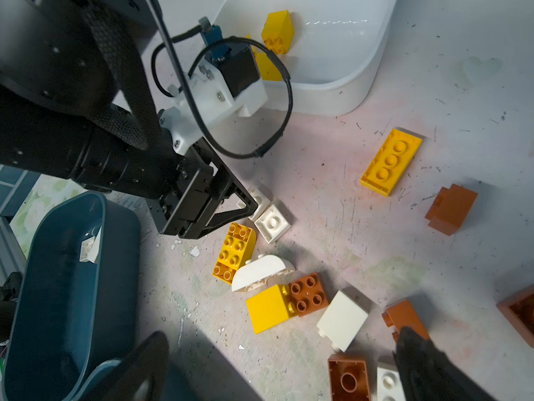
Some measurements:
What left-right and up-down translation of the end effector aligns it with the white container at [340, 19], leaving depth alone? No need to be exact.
right 9 centimetres, up 16 centimetres
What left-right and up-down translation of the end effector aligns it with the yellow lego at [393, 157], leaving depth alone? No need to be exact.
right 12 centimetres, up 2 centimetres
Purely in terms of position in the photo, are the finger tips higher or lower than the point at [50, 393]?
higher
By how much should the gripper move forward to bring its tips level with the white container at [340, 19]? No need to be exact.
34 centimetres
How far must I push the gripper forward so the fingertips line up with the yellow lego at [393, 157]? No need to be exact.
18 centimetres
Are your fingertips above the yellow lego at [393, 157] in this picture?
no
